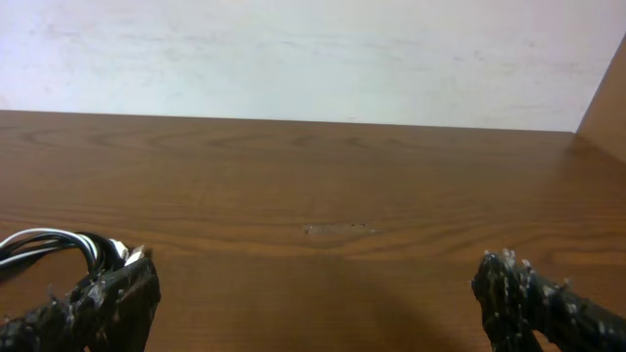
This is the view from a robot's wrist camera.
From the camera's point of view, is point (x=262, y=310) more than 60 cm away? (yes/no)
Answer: no
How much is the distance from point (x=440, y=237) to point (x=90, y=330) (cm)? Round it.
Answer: 35
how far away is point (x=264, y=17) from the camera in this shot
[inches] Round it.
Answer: 21
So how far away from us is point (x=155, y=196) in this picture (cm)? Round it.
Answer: 40
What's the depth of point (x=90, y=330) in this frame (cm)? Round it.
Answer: 7
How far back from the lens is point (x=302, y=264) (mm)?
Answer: 315
